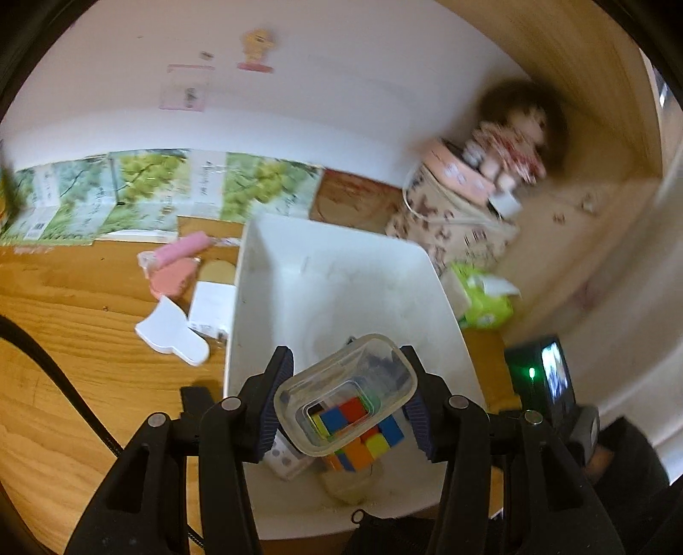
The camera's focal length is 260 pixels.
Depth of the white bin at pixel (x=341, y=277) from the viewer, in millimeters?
393 mm
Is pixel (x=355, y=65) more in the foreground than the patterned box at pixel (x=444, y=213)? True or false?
True
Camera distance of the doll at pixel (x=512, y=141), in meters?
0.306 m
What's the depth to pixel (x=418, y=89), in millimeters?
311 mm
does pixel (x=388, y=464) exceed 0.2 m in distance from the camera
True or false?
True
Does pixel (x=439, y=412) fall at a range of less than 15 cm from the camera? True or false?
True
